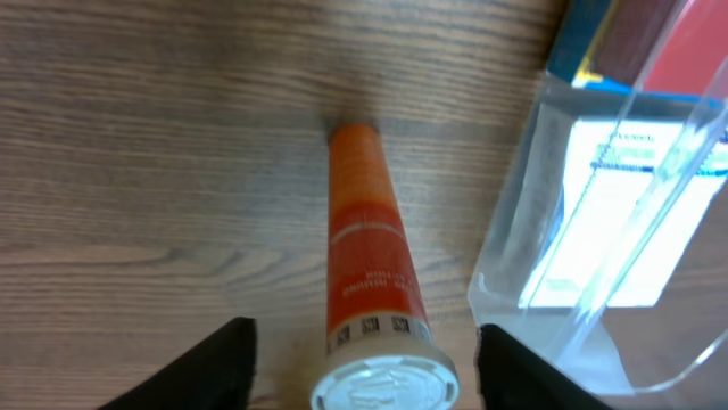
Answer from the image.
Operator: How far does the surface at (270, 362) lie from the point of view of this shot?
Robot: 29.6 centimeters.
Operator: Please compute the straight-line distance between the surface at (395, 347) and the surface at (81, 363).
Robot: 31.8 centimeters.
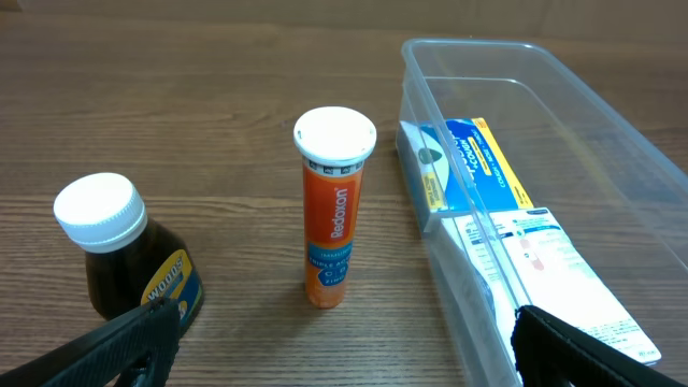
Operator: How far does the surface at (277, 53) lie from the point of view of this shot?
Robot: 48.1 centimeters.
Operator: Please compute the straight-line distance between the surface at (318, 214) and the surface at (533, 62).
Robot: 27.1 centimeters.
